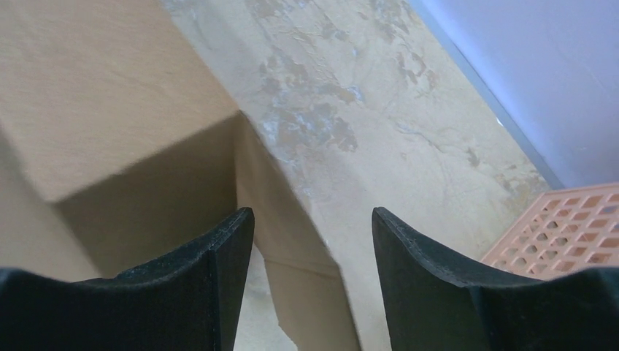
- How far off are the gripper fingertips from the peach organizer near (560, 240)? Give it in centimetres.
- I estimate 28.5 centimetres.
